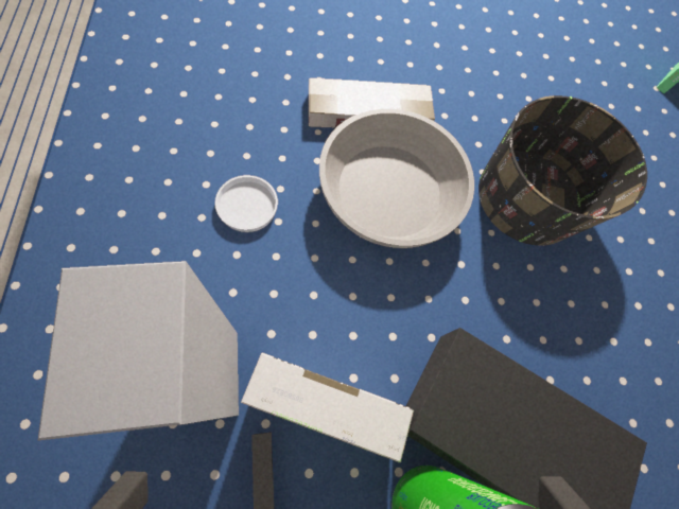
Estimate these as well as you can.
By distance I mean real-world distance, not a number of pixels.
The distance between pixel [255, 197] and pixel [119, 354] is 22.9 cm.
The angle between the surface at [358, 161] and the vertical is 89°.
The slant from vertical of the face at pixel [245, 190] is 90°.
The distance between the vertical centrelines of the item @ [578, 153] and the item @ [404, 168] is 14.0 cm.
